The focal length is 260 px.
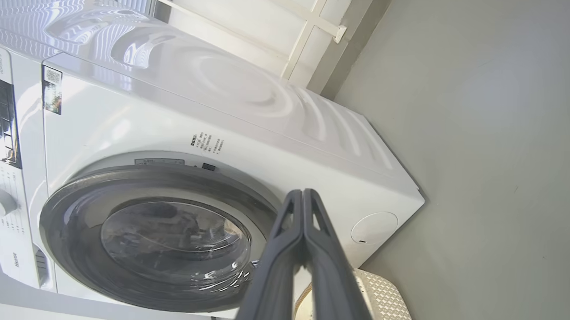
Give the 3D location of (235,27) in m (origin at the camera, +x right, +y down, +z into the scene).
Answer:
(-0.213, -0.572, 1.092)

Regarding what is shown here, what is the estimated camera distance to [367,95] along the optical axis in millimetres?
902

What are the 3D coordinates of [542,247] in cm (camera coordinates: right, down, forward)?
(36.6, 12.5, 33.7)

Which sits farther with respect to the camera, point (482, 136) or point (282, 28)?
point (282, 28)

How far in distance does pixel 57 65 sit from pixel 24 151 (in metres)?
0.153

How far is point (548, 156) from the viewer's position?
35.9 centimetres

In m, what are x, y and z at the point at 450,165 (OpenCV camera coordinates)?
(0.347, 0.013, 0.520)

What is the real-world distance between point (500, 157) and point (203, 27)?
1.129 meters

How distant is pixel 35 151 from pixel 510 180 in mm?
739

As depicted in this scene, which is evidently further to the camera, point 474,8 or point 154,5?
point 154,5

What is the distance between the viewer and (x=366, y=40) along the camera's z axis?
100.2 cm

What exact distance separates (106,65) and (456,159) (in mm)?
634

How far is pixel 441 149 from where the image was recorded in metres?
0.551

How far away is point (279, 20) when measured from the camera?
3.535 ft

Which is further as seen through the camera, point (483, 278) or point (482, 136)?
point (482, 136)

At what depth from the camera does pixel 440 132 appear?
570mm

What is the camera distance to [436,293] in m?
0.461

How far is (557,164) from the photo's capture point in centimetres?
34.7

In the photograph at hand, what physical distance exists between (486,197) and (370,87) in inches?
22.40

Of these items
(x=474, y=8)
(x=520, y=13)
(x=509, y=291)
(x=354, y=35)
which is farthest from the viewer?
(x=354, y=35)

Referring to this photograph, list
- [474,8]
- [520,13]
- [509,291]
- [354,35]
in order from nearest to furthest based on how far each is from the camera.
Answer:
[509,291] < [520,13] < [474,8] < [354,35]

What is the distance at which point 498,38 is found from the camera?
489 mm

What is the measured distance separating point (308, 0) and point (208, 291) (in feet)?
3.599
